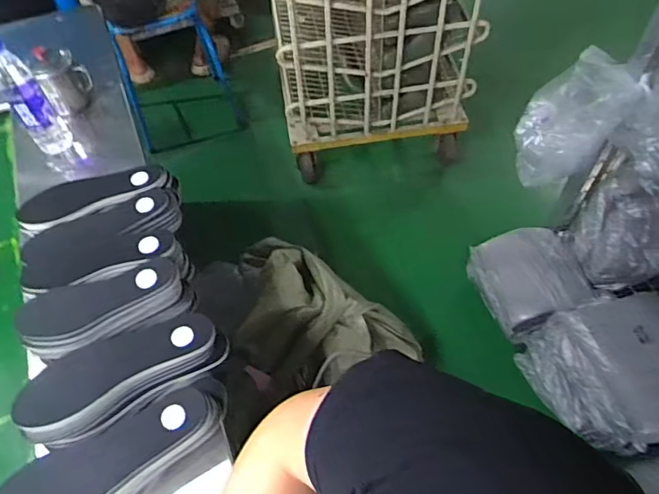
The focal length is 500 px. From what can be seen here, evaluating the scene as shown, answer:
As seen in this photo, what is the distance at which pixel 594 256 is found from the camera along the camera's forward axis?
1.30 metres

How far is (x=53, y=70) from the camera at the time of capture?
952mm

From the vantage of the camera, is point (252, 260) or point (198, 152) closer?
point (252, 260)

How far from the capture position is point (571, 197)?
1294 mm

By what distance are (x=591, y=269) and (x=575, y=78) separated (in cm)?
50.0

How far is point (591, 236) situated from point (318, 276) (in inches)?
28.49

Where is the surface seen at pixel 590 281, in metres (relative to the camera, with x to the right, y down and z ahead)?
(0.695, 0.091, 1.324)

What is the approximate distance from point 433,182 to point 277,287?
1.10 metres

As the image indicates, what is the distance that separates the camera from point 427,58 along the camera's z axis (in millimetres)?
1462

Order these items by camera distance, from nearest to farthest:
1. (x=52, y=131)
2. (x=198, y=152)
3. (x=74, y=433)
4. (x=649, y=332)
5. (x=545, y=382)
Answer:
(x=74, y=433) < (x=52, y=131) < (x=649, y=332) < (x=545, y=382) < (x=198, y=152)

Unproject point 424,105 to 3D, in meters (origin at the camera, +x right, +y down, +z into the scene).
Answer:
(0.298, -0.448, 1.572)

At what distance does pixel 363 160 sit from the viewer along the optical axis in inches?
67.02

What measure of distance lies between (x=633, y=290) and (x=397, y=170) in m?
0.79

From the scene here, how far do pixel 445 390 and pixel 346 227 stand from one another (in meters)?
1.51

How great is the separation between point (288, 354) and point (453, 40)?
106.9cm

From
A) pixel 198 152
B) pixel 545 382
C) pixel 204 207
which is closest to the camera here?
pixel 545 382

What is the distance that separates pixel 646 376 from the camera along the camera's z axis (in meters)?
1.00

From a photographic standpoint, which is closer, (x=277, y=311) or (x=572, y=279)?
(x=277, y=311)

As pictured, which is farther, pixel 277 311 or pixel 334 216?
pixel 334 216

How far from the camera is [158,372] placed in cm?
66.3

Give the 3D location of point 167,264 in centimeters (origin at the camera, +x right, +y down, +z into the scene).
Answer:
(-22.7, 2.5, 69.9)

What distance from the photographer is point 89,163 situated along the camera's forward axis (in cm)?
95.9

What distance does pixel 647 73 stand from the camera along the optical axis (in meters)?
0.97
